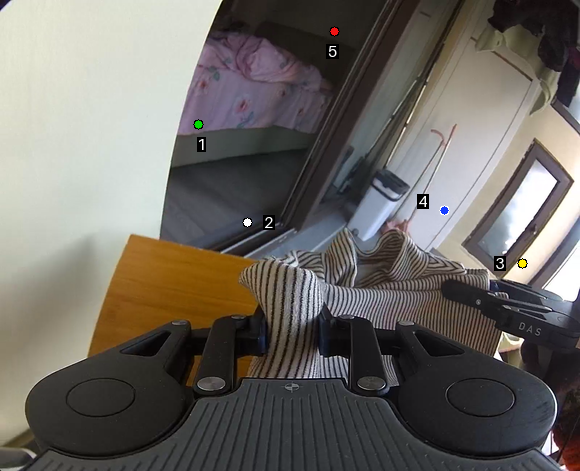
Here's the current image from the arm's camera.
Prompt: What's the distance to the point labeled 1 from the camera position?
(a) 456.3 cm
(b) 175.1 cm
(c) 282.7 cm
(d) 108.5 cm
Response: (d) 108.5 cm

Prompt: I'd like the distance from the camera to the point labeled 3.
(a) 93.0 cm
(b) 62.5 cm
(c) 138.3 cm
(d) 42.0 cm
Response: (c) 138.3 cm

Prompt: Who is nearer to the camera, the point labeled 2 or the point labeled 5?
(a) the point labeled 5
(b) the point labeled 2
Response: (b) the point labeled 2

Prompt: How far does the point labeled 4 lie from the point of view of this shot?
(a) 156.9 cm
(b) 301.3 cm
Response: (a) 156.9 cm

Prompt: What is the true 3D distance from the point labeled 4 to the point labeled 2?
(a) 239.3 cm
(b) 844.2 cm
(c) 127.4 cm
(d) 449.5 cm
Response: (c) 127.4 cm

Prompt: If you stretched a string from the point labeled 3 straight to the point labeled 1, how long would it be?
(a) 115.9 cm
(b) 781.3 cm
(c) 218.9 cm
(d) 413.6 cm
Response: (c) 218.9 cm

